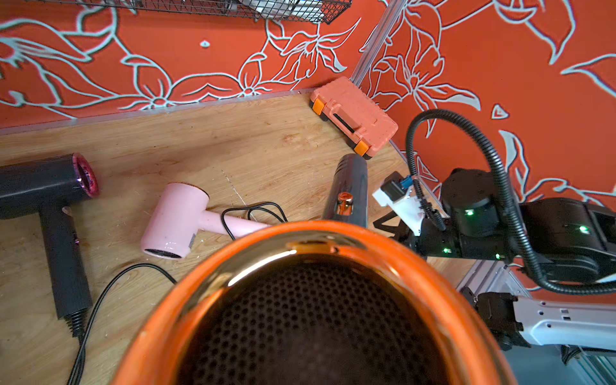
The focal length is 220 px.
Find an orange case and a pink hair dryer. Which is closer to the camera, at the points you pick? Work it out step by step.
Orange case: at (341, 102), depth ≈ 69.2 cm
Pink hair dryer: at (180, 217), depth ≈ 36.0 cm
Depths: 36.0 < 69.2
Closer: pink hair dryer
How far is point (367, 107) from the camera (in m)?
0.73
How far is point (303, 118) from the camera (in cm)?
67.8
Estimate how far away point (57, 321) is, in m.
0.30
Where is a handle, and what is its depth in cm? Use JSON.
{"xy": [69, 281], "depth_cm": 30.1}
